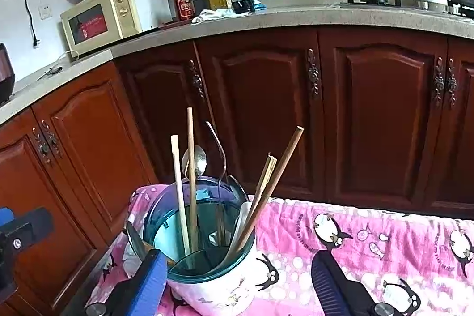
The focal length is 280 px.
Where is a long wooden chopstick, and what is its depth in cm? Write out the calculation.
Location: (176, 151)
Opposite edges: (173, 134), (187, 255)
Span in pixels = √((187 - 173)² + (255 - 134)²) = 122 px
Physical span ≈ 14.5 cm
Distance from the camera = focal length · physical span / span in pixels = 280 · 14.5 / 122 = 33.3 cm
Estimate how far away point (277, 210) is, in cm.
38.7
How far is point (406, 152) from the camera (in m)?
0.805
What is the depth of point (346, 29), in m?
0.645
